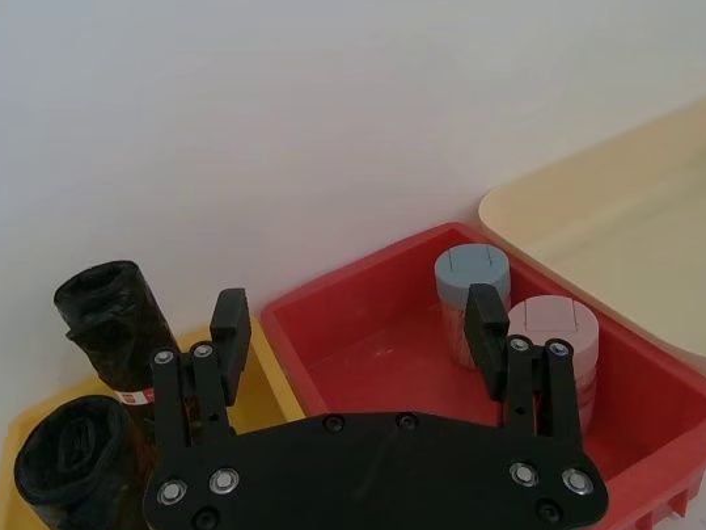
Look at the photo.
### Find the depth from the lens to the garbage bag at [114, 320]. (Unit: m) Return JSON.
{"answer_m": 0.274}

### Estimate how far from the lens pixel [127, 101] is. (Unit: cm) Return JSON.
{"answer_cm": 29.3}

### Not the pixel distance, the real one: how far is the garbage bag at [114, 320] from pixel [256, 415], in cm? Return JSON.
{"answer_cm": 13.6}

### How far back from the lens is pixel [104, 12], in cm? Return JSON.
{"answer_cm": 27.1}

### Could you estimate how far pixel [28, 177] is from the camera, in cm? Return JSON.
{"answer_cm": 28.5}

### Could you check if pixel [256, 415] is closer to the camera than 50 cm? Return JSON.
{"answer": true}

